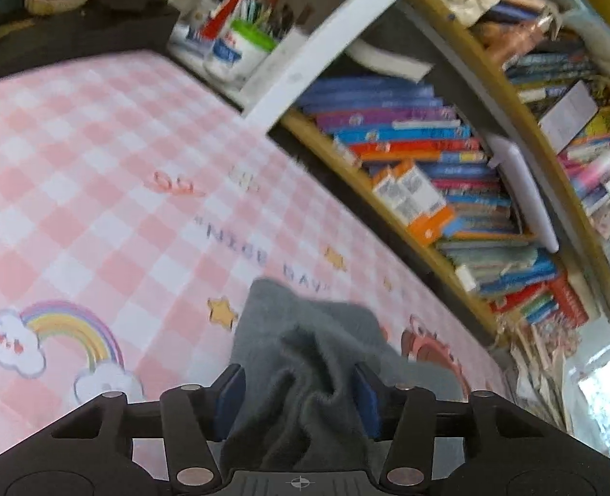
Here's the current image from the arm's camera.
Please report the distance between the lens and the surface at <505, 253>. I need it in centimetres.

64.3 centimetres

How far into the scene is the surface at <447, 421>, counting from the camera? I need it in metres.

0.084 metres

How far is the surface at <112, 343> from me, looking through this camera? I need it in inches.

6.8 inches

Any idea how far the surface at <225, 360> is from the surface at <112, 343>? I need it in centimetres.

7.6 centimetres

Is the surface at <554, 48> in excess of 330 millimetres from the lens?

yes

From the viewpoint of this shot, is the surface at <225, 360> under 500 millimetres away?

yes

